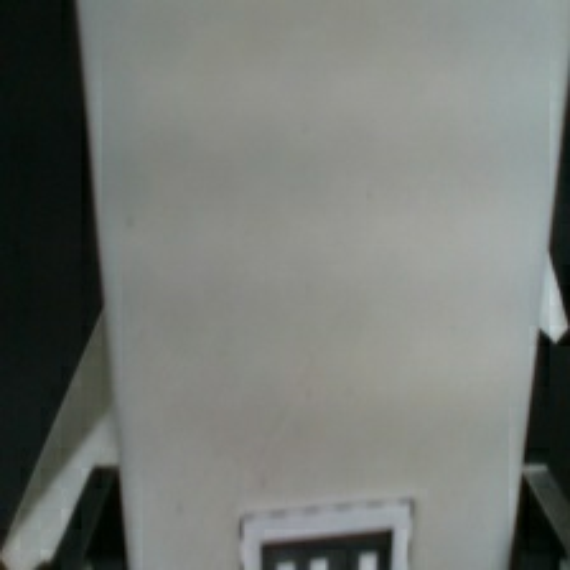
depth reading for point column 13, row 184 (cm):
19.5
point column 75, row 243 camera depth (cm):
20.6
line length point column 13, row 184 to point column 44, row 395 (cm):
6.4
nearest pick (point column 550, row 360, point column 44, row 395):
point column 44, row 395
